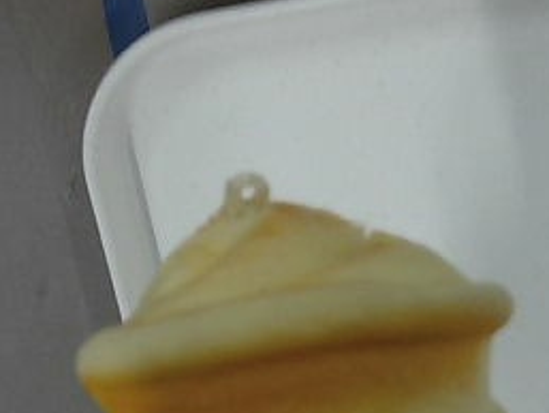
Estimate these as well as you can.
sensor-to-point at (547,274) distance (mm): 256
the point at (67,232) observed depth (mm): 255
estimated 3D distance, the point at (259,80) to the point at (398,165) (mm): 40
